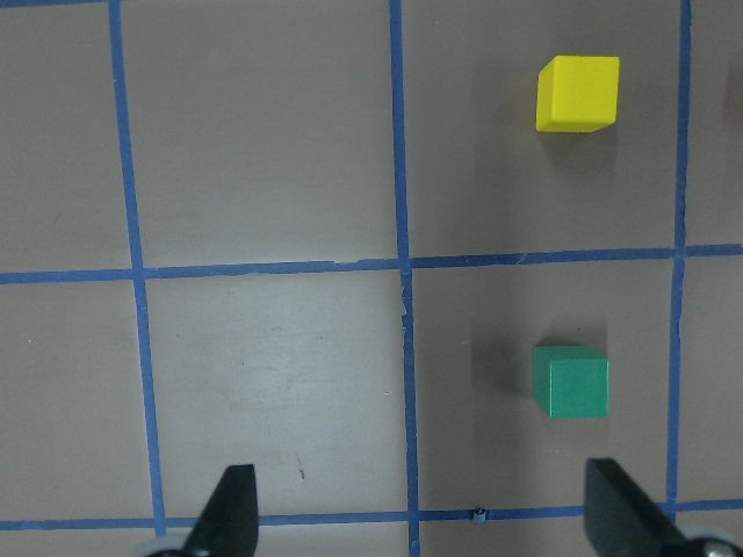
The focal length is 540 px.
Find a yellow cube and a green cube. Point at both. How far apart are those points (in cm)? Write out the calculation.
Yellow cube: at (578, 86), depth ≈ 41.4 cm
Green cube: at (571, 374), depth ≈ 44.3 cm
Gap in the image plane ≈ 22.7 cm
Depth gap = 44.3 - 41.4 = 2.9 cm
Total distance = √(gap in the image plane² + depth gap²) = √(22.7² + 2.9²) = 22.9 cm
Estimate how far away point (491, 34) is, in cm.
45.6
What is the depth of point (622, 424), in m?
0.494
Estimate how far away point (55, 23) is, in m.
0.460
